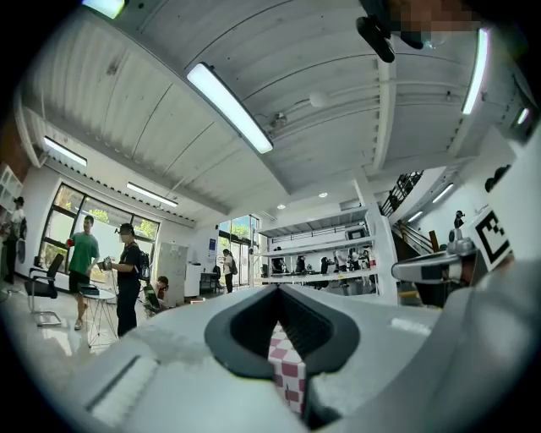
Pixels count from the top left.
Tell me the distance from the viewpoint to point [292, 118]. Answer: Close to 1.32 metres.
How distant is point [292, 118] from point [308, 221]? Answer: Roughly 1.40 metres in a straight line.
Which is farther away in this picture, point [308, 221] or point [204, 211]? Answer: That's point [204, 211].
